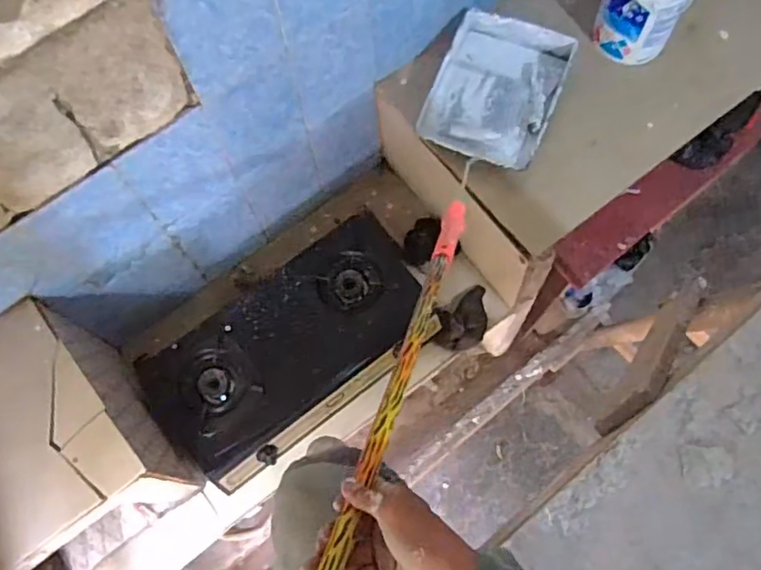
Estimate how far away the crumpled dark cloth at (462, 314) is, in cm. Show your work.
Edge pixels: (466, 289), (466, 350)
Real size ≈ 16.4 cm
Size in pixels = 350 - 289 = 61 px
Focal length ≈ 580 px
Distance = focal length * real size / size in pixels = 580 * 16.4 / 61 = 155.9 cm
